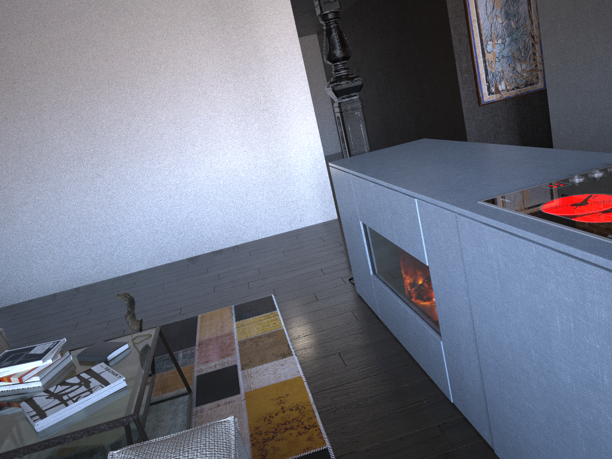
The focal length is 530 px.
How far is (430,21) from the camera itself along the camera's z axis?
5.60 m

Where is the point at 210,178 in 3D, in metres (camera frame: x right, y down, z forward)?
(-0.92, -0.52, 5.11)

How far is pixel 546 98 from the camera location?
5543mm

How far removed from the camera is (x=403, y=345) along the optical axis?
8.20 feet

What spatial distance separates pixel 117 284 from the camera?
16.0 ft

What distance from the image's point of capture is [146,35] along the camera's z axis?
4.76 metres

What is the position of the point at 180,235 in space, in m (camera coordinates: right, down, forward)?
(-1.23, 0.03, 5.17)

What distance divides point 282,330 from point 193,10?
10.6 feet

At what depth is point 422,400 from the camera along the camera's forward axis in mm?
2087

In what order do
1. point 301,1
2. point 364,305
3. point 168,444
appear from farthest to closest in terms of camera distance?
point 301,1
point 364,305
point 168,444

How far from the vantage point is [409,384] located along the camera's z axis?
87.2 inches

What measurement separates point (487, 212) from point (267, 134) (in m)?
3.95

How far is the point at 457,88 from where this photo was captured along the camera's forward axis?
540 cm

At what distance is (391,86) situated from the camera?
7260mm

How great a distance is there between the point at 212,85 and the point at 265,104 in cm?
52

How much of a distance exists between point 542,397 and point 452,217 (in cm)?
54

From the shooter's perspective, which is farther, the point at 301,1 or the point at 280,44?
the point at 301,1

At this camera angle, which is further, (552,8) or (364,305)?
(552,8)

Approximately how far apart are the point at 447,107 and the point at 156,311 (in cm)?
376

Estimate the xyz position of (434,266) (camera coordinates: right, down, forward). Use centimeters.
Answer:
(44, 12, 181)

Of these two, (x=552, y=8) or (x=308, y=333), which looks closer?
(x=308, y=333)

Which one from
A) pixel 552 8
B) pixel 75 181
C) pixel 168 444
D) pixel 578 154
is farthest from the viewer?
pixel 75 181

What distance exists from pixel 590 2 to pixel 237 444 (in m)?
4.21
